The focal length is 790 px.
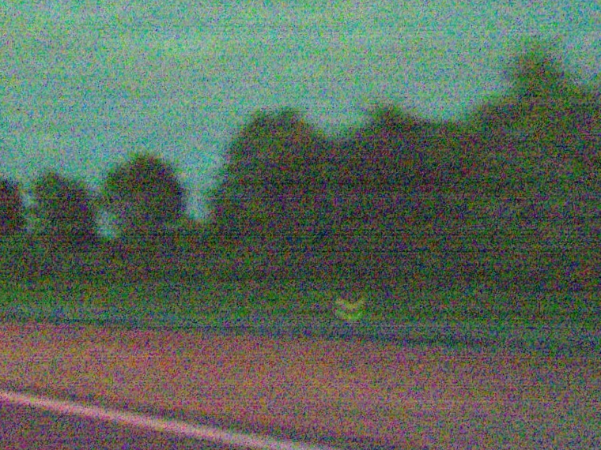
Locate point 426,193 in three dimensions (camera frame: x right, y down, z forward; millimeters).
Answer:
(5540, -1357, 34897)

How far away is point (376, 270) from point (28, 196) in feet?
98.7

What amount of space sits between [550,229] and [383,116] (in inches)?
353

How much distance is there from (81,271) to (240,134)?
15973 mm

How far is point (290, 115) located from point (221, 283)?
32.0ft

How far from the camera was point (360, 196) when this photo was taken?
36.6 metres

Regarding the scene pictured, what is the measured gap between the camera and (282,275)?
4025 centimetres

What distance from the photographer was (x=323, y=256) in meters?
38.8

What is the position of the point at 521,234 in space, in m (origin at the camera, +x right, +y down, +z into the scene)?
(8.93, 0.39, 31.98)

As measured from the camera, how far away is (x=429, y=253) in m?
34.2

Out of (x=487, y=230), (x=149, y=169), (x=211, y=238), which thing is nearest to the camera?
(x=487, y=230)

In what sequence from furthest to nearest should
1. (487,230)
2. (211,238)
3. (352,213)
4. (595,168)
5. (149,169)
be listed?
(149,169)
(211,238)
(352,213)
(487,230)
(595,168)

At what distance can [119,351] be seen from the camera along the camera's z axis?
30.1 ft

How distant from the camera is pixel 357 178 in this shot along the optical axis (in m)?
35.0

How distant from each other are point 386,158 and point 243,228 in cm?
1356

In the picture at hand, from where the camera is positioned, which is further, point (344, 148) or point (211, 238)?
point (211, 238)

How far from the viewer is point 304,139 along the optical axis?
129 ft

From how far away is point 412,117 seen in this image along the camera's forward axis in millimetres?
35981

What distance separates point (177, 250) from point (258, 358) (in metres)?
39.3

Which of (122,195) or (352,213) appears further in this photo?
(122,195)

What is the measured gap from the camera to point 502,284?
3274cm

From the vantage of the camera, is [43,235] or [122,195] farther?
[43,235]

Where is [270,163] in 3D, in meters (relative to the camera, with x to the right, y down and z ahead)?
(-1.45, -2.96, 38.92)
